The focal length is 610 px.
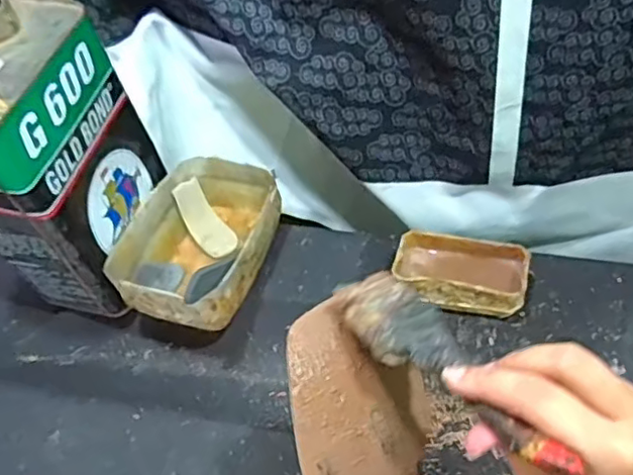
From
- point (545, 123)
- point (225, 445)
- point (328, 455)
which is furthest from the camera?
point (545, 123)

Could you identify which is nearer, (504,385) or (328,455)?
(504,385)

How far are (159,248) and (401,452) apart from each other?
42.4 centimetres

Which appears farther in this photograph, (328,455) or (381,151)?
(381,151)

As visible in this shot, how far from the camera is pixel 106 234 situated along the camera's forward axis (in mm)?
610

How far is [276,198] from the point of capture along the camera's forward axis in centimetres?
65.8

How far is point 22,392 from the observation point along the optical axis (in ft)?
2.072

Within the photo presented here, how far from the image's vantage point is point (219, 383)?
0.614 m

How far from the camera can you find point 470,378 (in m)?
0.255

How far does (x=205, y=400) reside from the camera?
0.592 m

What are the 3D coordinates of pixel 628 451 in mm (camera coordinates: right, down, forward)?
(122, 83, 218)

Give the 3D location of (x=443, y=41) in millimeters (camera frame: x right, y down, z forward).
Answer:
(131, -192, 648)

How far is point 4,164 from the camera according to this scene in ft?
1.680

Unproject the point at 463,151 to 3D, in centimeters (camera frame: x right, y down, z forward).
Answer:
(17.8, -9.9, 74.2)

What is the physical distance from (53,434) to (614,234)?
73.4 cm

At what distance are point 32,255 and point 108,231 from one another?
2.85 inches

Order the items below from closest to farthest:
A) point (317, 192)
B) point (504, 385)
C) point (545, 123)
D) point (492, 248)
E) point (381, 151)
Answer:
point (504, 385)
point (492, 248)
point (545, 123)
point (381, 151)
point (317, 192)

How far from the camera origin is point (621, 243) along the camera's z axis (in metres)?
0.837

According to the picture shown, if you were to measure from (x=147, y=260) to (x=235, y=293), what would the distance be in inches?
4.88

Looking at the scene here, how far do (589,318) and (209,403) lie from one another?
1.230 feet

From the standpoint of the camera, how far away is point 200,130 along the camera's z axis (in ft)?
2.942

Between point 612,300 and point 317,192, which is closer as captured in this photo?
point 612,300

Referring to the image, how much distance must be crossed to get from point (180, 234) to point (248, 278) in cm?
12.7
